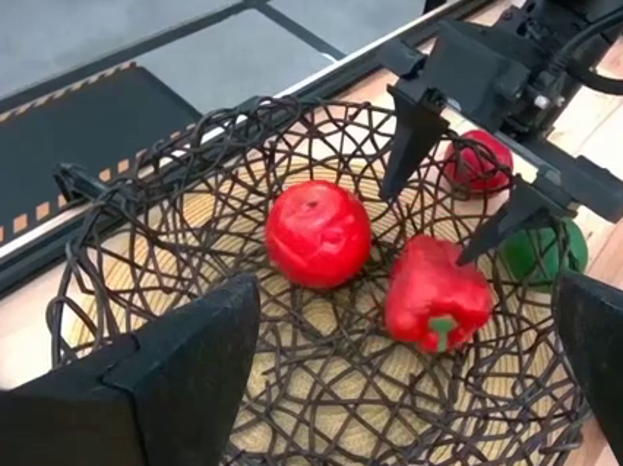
- Looking at the picture, would you say the red apple is left or right of the red pepper?
- left
- Considering only width, is the red apple narrow enough to pass between fingers opened to 2.2 inches? Answer yes or no.
- no
- Would the red pepper turn out too wide for fingers spreading to 1.8 inches? Answer yes or no.
- yes
